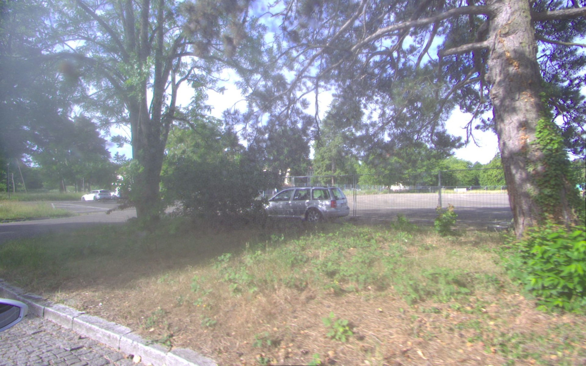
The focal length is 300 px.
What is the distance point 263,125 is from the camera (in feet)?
32.1

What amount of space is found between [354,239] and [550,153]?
374cm

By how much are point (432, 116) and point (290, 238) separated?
5.92 metres

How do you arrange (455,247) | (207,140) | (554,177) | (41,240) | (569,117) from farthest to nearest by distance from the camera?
1. (207,140)
2. (569,117)
3. (41,240)
4. (455,247)
5. (554,177)

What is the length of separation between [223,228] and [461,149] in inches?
386

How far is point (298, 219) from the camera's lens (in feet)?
38.6

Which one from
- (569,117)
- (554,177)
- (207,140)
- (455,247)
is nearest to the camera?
(554,177)

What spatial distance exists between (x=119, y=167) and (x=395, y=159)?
9.64 meters

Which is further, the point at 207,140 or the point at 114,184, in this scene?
the point at 207,140

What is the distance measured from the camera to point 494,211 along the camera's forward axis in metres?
17.9

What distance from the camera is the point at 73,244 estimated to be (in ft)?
21.2

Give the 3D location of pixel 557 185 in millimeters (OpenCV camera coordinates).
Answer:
(3879, -38, 4397)

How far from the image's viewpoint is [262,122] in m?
8.25

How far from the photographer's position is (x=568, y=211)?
4343mm

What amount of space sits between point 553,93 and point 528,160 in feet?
4.45

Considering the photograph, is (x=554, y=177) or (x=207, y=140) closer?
(x=554, y=177)

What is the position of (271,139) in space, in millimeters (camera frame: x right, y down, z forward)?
(-616, -1358, 8578)

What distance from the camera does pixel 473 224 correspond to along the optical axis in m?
11.8

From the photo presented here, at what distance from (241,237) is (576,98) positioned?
1075 centimetres

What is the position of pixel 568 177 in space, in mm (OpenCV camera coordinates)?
(4087, -164, 4445)

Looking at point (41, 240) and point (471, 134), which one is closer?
point (41, 240)

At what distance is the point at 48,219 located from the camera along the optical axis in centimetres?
1519

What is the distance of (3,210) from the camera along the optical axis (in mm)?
16050
